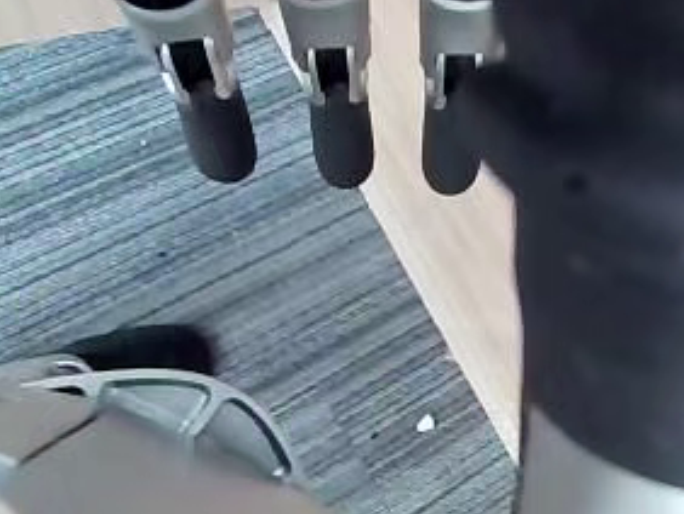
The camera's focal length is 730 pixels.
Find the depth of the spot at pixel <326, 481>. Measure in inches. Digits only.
23.4

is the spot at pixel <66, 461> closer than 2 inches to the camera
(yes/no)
no

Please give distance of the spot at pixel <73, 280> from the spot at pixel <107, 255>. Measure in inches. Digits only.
1.2

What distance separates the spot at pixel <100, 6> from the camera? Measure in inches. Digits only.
22.2

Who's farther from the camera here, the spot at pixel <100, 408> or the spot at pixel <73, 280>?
spot at pixel <73, 280>

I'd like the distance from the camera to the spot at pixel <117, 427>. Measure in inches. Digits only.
4.5

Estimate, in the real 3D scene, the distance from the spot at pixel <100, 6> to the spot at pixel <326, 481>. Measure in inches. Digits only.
15.5

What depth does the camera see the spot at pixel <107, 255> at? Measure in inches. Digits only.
24.0

